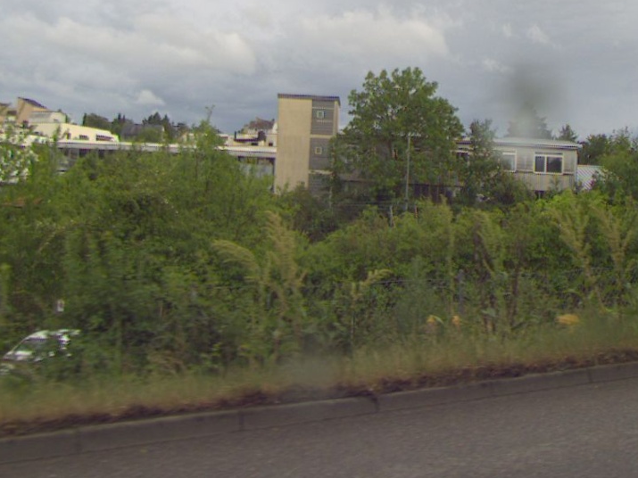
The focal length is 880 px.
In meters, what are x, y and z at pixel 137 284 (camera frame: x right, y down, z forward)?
(-1.44, 0.34, 7.06)

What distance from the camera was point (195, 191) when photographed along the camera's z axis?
29.4 m

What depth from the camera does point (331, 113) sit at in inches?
2906

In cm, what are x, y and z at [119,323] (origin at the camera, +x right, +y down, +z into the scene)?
(-158, 63, 703)

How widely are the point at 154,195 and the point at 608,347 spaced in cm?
2299

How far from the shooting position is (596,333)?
7.33 m

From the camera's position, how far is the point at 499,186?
70622mm

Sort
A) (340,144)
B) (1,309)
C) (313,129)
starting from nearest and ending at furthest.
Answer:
1. (1,309)
2. (340,144)
3. (313,129)

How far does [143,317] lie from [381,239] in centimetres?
2072

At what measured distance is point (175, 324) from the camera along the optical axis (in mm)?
7447

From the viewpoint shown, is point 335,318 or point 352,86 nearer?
point 335,318

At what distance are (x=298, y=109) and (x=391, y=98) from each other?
28.8ft

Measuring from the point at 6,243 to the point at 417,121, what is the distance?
144ft

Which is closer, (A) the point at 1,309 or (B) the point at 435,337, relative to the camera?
(A) the point at 1,309

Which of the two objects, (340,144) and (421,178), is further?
(421,178)

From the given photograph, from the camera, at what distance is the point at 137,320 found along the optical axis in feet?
23.6

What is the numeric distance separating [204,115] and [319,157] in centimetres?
3910

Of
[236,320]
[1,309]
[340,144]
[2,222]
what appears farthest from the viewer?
[340,144]

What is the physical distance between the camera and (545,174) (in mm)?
74312

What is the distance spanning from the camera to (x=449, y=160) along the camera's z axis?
2808 inches

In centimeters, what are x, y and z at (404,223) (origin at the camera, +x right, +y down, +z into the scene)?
(275, -49, 2805)

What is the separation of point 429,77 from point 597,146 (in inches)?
556

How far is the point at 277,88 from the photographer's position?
2910 inches
